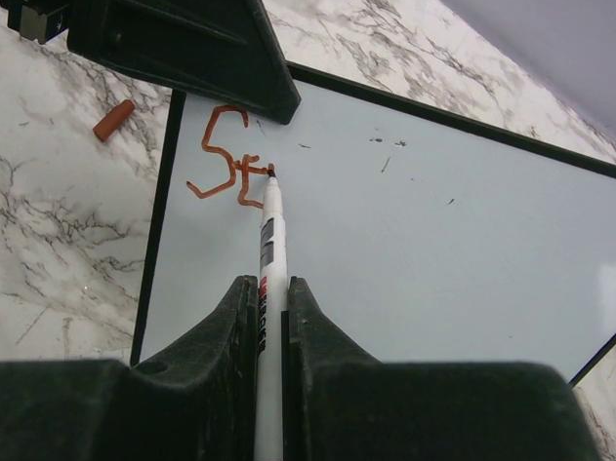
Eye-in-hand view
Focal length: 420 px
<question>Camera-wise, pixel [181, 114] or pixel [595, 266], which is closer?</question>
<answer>pixel [181, 114]</answer>
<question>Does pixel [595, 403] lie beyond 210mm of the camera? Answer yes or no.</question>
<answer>yes</answer>
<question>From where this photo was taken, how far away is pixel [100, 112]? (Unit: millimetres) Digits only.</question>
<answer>341</answer>
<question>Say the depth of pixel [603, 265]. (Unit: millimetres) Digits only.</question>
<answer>245</answer>
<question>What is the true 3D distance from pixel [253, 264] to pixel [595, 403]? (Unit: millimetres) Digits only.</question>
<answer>370</answer>
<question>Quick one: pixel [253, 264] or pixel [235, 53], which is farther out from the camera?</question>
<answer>pixel [253, 264]</answer>
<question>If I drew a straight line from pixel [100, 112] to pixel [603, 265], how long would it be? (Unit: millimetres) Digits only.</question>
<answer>372</answer>
